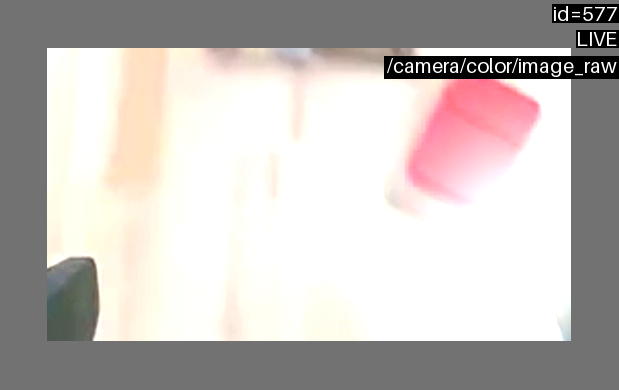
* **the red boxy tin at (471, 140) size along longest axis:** 6.9cm
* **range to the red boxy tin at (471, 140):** 31.9cm
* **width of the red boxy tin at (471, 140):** 4.8cm
